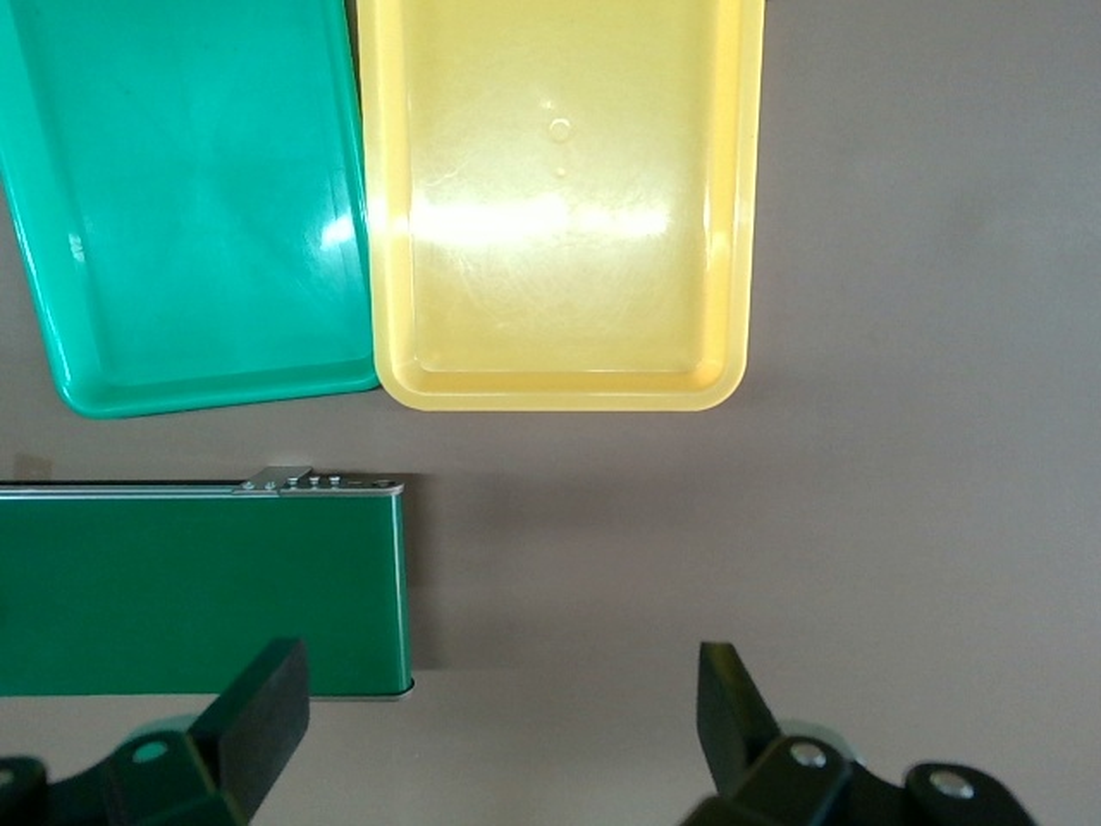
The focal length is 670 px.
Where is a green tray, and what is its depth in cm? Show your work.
Location: (181, 167)
Opposite edges: (13, 211), (362, 189)
Size in pixels = sqrt((362 - 13)^2 + (211 - 189)^2) = 350 px
Actual size ≈ 24.0 cm
Depth = focal length * actual size / size in pixels = 670 * 24.0 / 350 = 45.9 cm
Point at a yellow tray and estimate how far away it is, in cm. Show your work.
Location: (563, 145)
Opposite edges: (369, 204), (752, 204)
Size in pixels = 752 - 369 = 383 px
Actual size ≈ 26.2 cm
Depth = focal length * actual size / size in pixels = 670 * 26.2 / 383 = 45.8 cm
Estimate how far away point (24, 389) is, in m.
0.51
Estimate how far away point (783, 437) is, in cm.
51.1
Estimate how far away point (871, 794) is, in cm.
10.1
